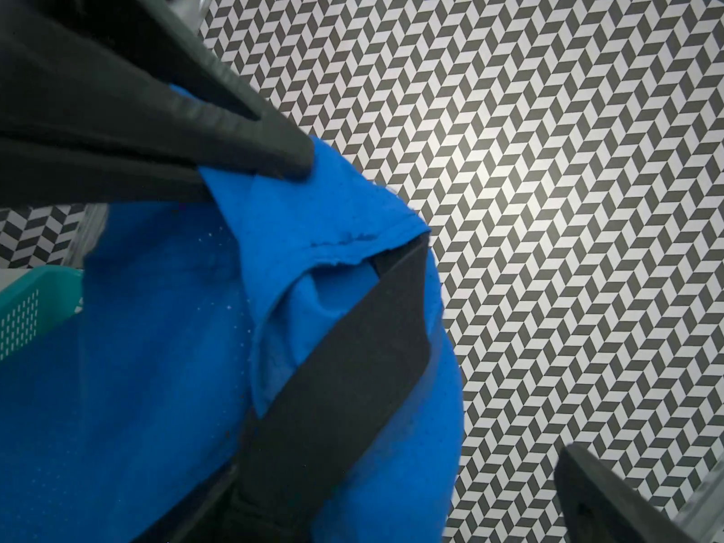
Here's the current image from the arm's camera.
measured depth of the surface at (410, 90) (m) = 0.52
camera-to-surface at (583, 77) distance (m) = 0.45
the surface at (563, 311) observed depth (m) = 0.46
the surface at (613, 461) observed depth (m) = 0.44
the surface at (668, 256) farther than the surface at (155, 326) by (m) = 0.32
